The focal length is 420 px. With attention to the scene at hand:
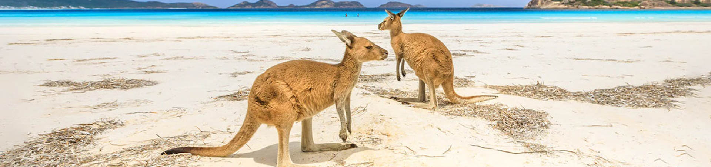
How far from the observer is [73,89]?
6062mm

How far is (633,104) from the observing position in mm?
5137

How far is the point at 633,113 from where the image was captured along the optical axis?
15.7 ft

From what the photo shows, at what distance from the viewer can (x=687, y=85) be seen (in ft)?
20.8

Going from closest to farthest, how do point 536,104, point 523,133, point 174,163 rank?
point 174,163 → point 523,133 → point 536,104

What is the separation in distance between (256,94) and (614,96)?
16.3 ft

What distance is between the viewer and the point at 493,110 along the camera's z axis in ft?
15.5

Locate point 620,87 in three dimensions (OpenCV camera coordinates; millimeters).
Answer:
(4016, 53, 6301)

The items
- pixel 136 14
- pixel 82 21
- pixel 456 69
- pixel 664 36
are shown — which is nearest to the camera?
pixel 456 69

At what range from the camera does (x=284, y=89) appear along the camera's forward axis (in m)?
2.78

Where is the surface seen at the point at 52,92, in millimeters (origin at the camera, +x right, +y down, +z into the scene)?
(-4281, 123, 5863)

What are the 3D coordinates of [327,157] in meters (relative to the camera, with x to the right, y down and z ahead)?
(-0.22, 0.60, 3.37)

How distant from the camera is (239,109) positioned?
4973 mm

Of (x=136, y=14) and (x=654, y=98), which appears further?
(x=136, y=14)

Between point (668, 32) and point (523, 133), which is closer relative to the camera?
point (523, 133)

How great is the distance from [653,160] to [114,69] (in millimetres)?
8790

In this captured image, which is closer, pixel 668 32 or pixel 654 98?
pixel 654 98

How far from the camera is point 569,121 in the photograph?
4.46m

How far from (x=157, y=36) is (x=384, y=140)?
50.8 ft

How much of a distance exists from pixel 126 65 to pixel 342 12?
59453 millimetres

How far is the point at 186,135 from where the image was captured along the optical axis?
395cm

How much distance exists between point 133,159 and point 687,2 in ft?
325

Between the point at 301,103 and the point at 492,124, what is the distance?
2.35m
